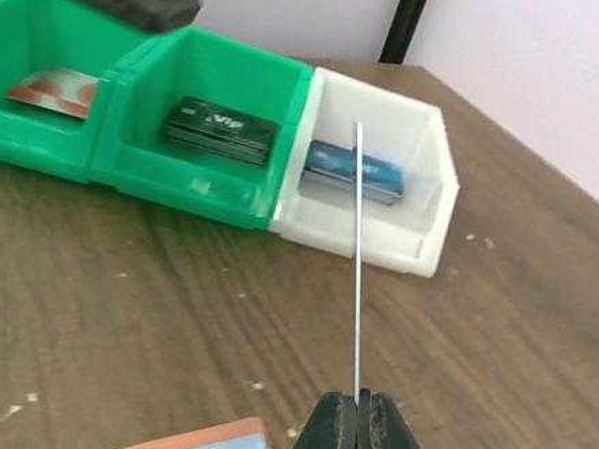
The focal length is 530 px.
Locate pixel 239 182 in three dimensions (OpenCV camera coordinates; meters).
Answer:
(-0.039, -0.028, 0.363)

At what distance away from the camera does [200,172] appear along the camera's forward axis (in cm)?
36.1

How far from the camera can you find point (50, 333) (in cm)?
29.1

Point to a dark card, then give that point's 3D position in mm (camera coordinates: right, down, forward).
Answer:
[224,126], at (-64, -85, 470)

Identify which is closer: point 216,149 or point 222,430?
point 222,430

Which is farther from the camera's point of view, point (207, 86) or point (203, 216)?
point (207, 86)

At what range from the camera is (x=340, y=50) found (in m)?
0.827

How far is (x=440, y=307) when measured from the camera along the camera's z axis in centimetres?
38.4

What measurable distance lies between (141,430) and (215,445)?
0.038 metres

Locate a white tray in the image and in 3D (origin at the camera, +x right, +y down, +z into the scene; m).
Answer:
[424,215], at (0.096, -0.007, 0.400)

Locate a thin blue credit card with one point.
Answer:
[359, 248]

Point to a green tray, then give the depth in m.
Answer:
[118,160], 0.354 m

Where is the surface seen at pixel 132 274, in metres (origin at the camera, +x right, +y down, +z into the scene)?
(-0.102, 0.031, 0.337)

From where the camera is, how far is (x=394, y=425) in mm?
77

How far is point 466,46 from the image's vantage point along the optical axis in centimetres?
75.4

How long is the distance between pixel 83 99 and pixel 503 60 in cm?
53.2

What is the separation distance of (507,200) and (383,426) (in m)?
0.519

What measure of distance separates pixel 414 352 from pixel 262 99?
0.270 m

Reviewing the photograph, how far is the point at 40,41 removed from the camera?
0.466 metres

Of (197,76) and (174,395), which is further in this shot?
(197,76)

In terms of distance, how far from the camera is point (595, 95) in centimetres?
59.8
